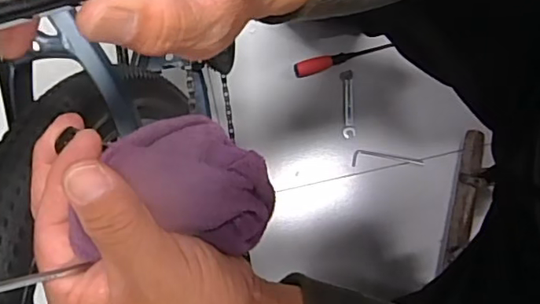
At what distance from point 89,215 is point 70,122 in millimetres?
57

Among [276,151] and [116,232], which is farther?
[276,151]

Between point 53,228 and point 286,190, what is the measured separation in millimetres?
665

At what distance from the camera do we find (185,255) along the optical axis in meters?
0.24

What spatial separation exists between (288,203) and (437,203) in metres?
0.25

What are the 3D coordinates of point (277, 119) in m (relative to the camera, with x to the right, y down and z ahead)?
(0.014, -0.055, 0.917)

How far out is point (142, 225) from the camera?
0.776 ft

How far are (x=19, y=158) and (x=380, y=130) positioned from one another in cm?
68.2

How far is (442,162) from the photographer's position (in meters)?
0.90

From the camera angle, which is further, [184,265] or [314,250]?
[314,250]

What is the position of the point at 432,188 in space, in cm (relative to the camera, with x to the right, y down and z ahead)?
(27.4, 6.1, 89.2)

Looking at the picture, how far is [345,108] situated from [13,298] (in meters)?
0.71

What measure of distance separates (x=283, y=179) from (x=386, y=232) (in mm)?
192

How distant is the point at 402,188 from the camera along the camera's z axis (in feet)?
2.95

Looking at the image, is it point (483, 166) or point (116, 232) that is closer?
point (116, 232)

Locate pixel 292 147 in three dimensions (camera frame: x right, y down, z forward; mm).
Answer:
(38, -8, 918)

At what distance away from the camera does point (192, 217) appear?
0.25 metres

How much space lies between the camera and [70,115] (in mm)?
269

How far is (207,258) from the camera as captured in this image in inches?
9.85

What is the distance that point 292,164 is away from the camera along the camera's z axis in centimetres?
90.9

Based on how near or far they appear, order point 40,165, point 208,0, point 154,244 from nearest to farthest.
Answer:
1. point 208,0
2. point 154,244
3. point 40,165

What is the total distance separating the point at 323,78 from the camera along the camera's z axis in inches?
36.62

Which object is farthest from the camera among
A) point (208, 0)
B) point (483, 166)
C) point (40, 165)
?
point (483, 166)
